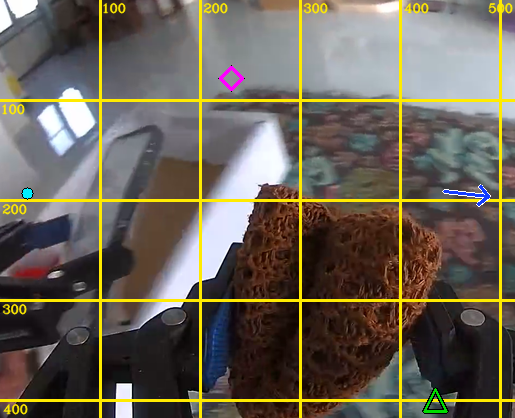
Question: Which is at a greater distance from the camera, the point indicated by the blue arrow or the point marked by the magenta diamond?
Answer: point marked by the magenta diamond

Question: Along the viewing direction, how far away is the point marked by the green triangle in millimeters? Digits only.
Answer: 257

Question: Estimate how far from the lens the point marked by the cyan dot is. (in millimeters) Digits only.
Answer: 1817

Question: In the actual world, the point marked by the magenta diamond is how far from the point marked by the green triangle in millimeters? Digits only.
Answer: 2003

